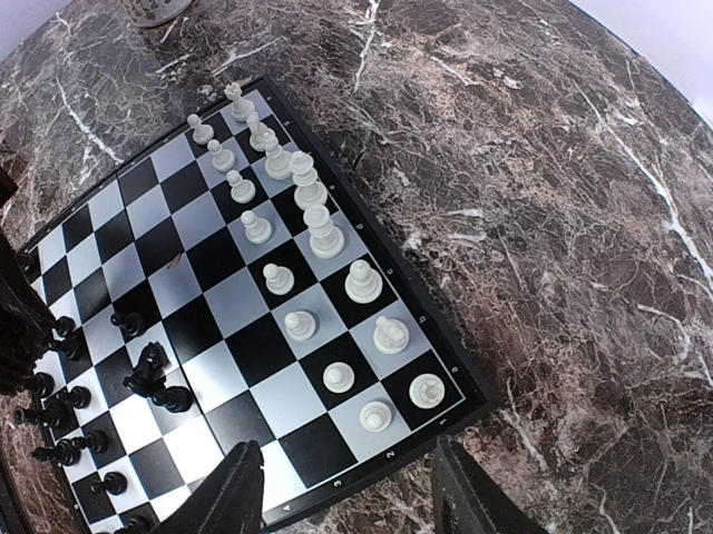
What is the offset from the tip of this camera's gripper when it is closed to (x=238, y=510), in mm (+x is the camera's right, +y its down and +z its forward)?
(-26, 6, -18)

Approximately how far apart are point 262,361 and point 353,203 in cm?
10.4

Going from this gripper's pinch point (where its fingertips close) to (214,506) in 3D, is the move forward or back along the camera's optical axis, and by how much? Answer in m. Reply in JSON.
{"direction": "back", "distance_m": 0.031}

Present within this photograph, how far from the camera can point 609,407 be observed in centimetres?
18.4

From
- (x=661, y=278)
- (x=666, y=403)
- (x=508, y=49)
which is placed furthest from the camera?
(x=508, y=49)

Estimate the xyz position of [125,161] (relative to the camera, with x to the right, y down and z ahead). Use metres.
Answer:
(-0.173, -0.083, 0.258)

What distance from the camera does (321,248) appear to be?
0.680ft

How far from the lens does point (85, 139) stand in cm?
29.9

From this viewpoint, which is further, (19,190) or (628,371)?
(19,190)

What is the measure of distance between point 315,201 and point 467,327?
4.45 inches

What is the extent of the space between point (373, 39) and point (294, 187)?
170mm

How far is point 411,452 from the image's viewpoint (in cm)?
17.8

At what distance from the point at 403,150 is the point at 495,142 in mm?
66

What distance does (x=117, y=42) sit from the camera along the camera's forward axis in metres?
0.349

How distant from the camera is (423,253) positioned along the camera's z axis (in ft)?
0.745

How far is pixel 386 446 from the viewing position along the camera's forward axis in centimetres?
18.0

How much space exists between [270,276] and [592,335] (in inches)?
7.70

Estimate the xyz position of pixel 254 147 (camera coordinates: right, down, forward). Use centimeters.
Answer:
(-6.1, -8.0, 23.9)

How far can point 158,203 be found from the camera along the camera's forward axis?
0.241m

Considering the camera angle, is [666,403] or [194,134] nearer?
[666,403]

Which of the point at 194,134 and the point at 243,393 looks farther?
the point at 194,134

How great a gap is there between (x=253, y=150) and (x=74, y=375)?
0.654 ft

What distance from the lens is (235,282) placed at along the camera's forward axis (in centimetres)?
21.5

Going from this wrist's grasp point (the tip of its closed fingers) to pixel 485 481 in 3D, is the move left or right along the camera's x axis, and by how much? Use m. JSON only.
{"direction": "right", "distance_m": 0.030}

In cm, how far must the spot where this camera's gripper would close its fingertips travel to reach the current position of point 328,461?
10.0

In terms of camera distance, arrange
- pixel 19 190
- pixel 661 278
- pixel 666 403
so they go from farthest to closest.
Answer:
1. pixel 19 190
2. pixel 661 278
3. pixel 666 403

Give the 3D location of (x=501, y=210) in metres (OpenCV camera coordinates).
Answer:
(0.100, -0.037, 0.230)
